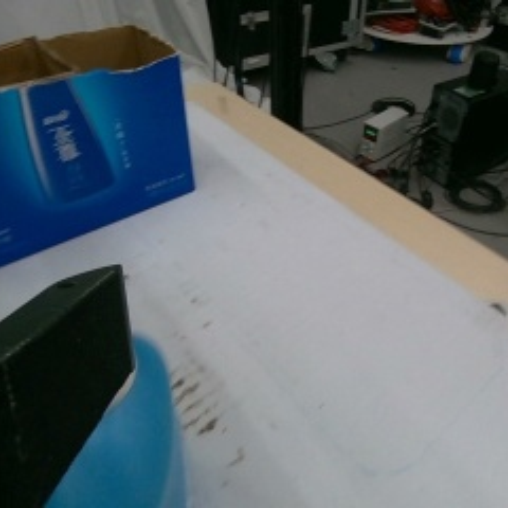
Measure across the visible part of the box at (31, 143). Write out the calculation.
Actual size ≈ 20.9 cm
Edge pixels: (10, 45), (53, 243)
Size in the image = sqrt((53 - 10)^2 + (243 - 45)^2) = 203 px
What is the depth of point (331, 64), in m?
2.716
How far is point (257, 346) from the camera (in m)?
0.391
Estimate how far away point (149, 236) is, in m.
0.487
